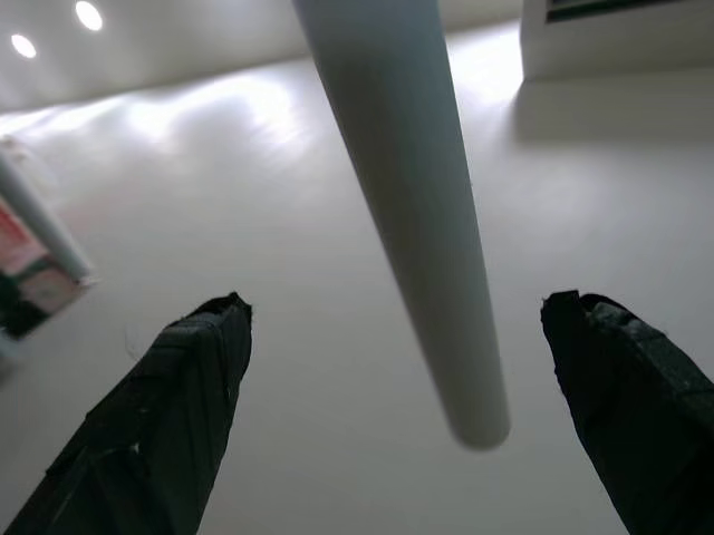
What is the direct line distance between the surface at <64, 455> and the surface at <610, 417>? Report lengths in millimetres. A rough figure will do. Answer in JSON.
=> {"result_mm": 85}
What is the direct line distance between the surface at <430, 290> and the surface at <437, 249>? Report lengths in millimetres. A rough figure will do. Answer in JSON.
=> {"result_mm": 11}
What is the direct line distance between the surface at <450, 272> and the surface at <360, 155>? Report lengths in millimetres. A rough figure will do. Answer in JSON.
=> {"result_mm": 33}
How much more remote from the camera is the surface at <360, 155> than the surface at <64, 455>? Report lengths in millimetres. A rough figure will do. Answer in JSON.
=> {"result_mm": 24}
